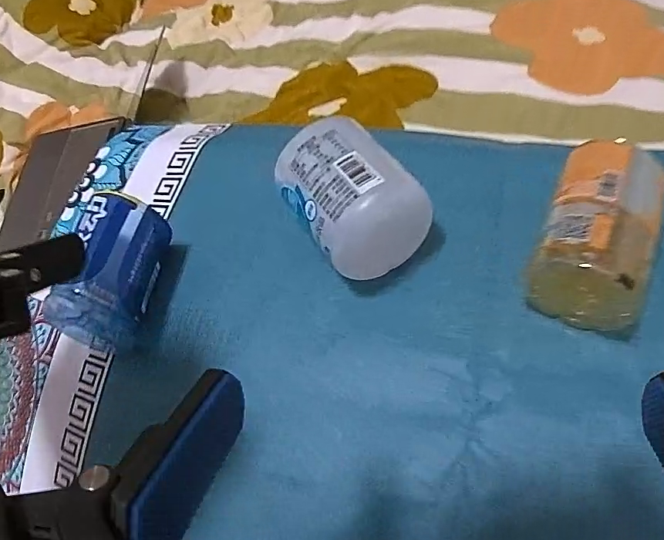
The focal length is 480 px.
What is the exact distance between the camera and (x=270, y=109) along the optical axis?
2.130ft

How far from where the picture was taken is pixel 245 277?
28.6cm

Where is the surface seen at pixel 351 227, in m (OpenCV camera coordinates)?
(0.009, -0.019, 0.218)

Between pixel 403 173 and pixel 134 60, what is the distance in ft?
2.733

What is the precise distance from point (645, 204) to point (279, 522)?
233mm

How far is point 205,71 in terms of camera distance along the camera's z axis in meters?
0.742

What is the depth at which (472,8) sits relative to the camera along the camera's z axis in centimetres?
63.8

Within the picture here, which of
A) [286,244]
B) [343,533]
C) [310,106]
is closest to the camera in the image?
[343,533]

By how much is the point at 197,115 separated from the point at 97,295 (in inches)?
20.29

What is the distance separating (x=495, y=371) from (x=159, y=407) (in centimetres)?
19.0

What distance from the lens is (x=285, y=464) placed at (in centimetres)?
22.6

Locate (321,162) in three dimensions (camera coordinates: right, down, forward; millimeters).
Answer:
(-6, -53, 235)

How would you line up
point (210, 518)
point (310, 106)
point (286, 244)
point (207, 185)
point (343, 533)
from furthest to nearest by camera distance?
point (310, 106) > point (207, 185) > point (286, 244) > point (210, 518) > point (343, 533)

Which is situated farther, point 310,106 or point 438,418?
point 310,106

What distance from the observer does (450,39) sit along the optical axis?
615mm

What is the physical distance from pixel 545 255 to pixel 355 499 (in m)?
0.144

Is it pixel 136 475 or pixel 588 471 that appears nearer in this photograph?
pixel 136 475

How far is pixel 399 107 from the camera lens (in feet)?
1.892

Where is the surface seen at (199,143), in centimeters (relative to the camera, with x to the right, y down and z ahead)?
(-10.9, -9.7, 35.9)

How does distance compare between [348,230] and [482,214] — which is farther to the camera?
[482,214]

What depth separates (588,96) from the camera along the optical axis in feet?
1.665

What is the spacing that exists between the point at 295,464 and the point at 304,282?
4.00 inches

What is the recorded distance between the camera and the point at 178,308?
0.949ft
